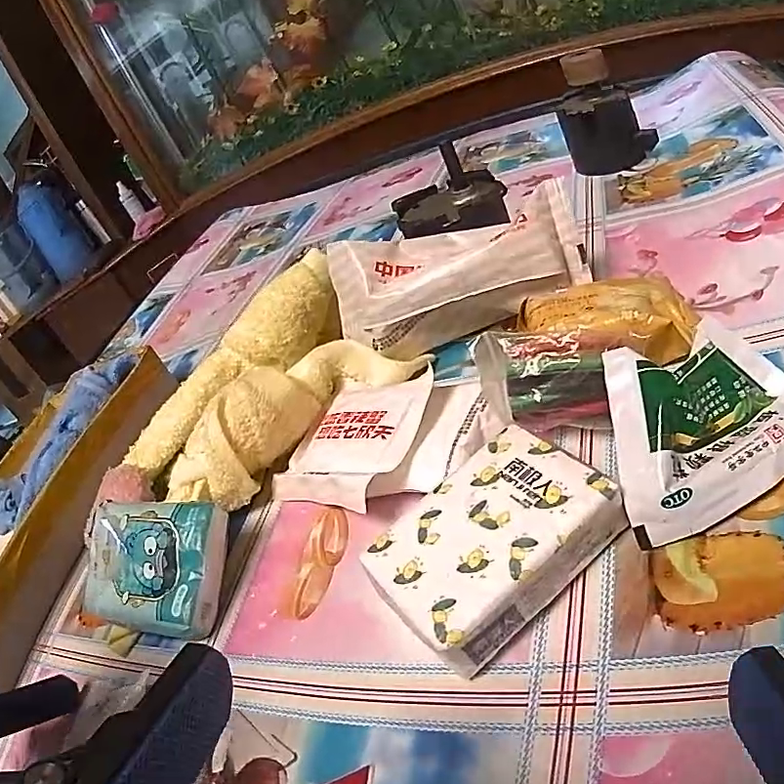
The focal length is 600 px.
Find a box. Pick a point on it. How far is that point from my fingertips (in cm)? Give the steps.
Where the fingertips would meet: at (481, 639), depth ≈ 12.9 cm
Box: at (485, 553), depth ≈ 17.8 cm
Forward = object depth - fingertip depth = 17.8 - 12.9 = 4.9 cm
Right of the fingertips ≈ 0.2 cm
Down from the fingertips ≈ -1.3 cm
Straight-line distance = √(forward² + right² + down²) = √(4.9² + 0.2² + (-1.3)²) = 5.1 cm
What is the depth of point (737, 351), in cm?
20.0
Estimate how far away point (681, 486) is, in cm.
17.6
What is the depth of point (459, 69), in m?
1.153
